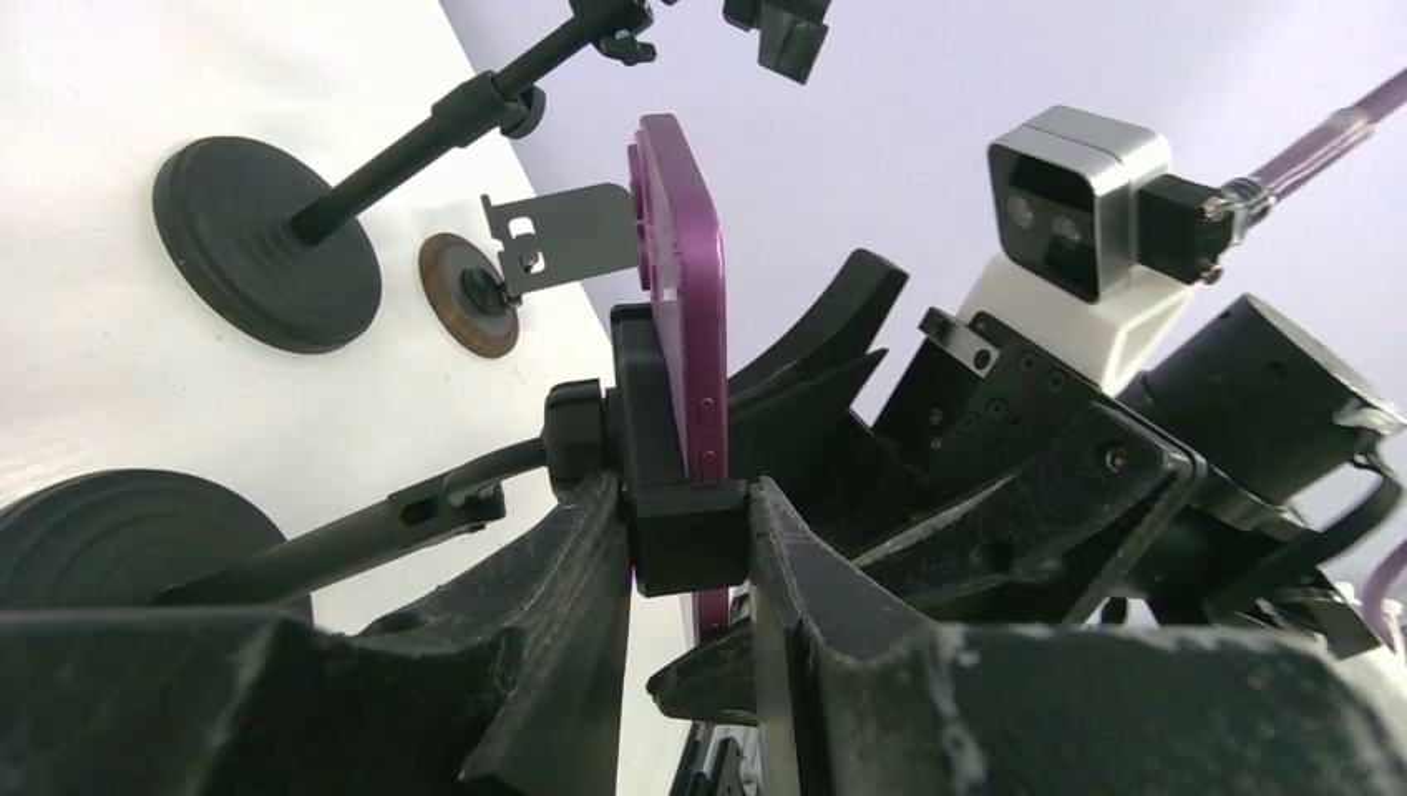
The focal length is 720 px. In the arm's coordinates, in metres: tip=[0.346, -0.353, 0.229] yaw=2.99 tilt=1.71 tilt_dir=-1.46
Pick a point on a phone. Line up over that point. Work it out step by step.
Phone: pixel (676, 216)
Where the gripper would land: (53, 757)
Error right in the picture ≈ -0.053 m (as if seen from straight overhead; perspective puts the point's pixel right of the landing spot)
Error up in the picture ≈ -0.006 m (as if seen from straight overhead; perspective puts the point's pixel above the landing spot)
Picture right, in the arm's axes = (cos(yaw), sin(yaw)) = (cos(2.99), sin(2.99)) = (-0.989, 0.151)
Picture up, in the arm's axes = (-sin(yaw), cos(yaw)) = (-0.151, -0.989)
Move = error right * picture right + error up * picture up = -0.053 * (-0.989, 0.151) + (-0.006) * (-0.151, -0.989) = (0.053, -0.002) m
Target = tip + move = (0.346, -0.353) + (0.053, -0.002) = (0.399, -0.355) m
Length of the move = sqrt(0.053^2 + (-0.002)^2) = 0.053 m
Lined up before moving (within 0.02 m)? 0.053 >= 0.02, so no
